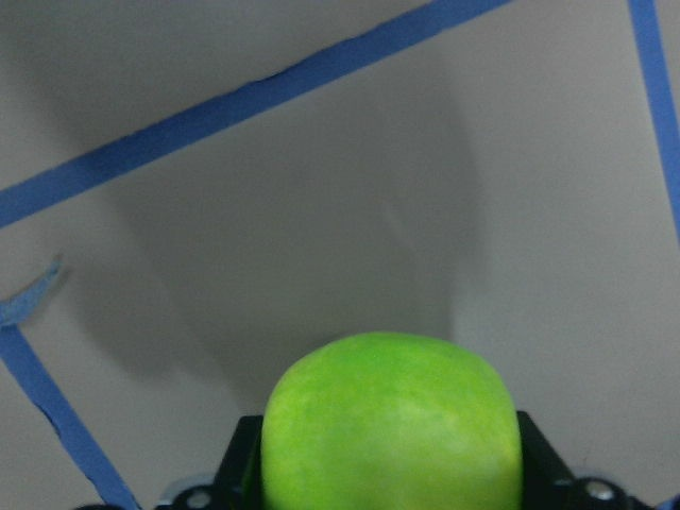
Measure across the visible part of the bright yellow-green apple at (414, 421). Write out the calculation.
Actual size ~ 7.1 cm
Edge pixels: (264, 421), (516, 421)
Apparent size = 516 - 264 = 252 px
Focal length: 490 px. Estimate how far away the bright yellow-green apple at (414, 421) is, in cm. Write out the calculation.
Distance = focal length * actual size / apparent size = 490 * 7.1 / 252 = 13.8 cm
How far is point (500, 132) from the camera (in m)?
0.179
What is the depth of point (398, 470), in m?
0.121
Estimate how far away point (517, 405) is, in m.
0.207
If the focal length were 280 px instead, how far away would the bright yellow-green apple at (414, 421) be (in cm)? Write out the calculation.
Distance = focal length * actual size / apparent size = 280 * 7.1 / 252 = 7.9 cm
